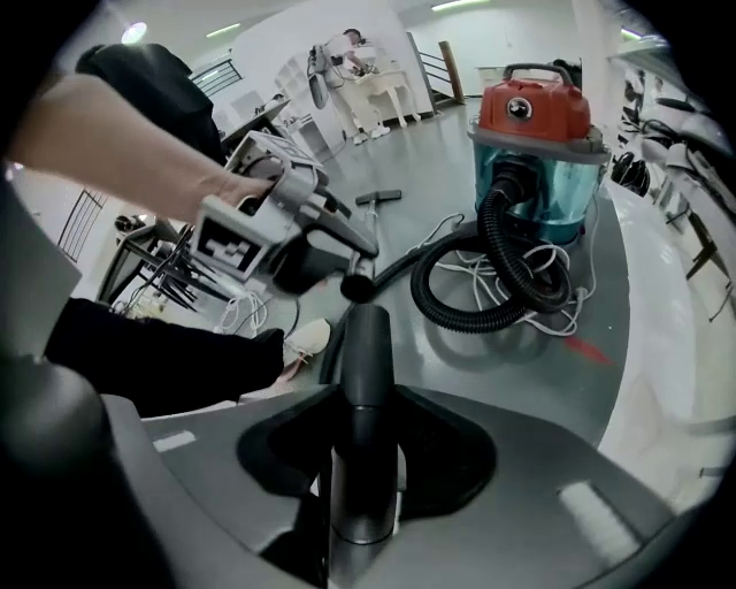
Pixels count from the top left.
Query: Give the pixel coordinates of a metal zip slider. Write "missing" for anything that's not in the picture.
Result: missing
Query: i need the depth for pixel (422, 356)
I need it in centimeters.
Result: roughly 40.1 cm
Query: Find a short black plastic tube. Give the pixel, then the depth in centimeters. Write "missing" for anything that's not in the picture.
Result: (366, 344), 10.5 cm
